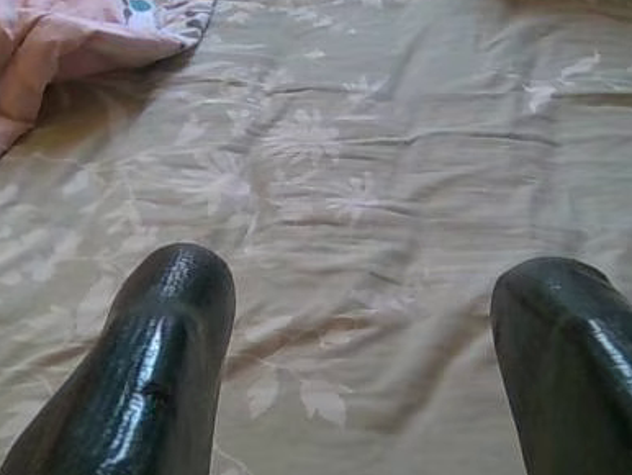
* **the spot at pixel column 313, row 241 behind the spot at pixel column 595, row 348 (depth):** 0.483 metres
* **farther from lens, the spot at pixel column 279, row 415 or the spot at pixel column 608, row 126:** the spot at pixel column 608, row 126
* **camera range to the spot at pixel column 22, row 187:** 0.603 metres
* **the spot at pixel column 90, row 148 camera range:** 0.649 metres
